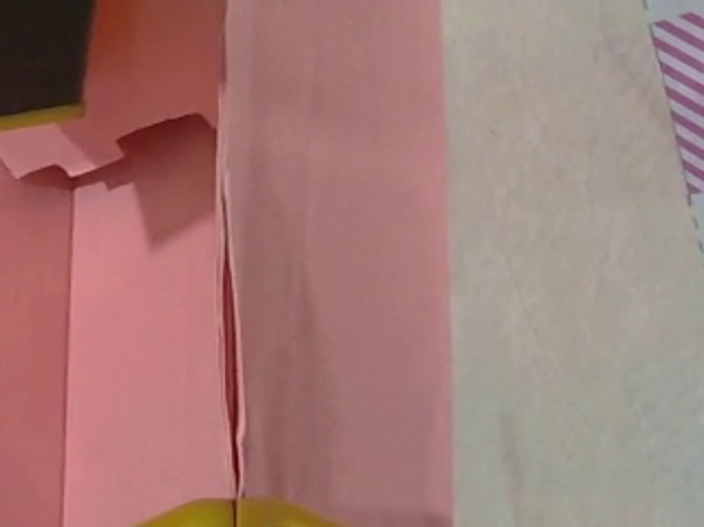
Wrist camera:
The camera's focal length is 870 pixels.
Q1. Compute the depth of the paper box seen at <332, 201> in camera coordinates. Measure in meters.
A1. 0.117 m

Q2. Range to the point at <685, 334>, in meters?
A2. 0.414 m

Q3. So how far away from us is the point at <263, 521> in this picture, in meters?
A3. 0.085 m

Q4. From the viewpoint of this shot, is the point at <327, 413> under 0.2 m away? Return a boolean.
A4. true

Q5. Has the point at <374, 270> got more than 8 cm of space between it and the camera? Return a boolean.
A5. true

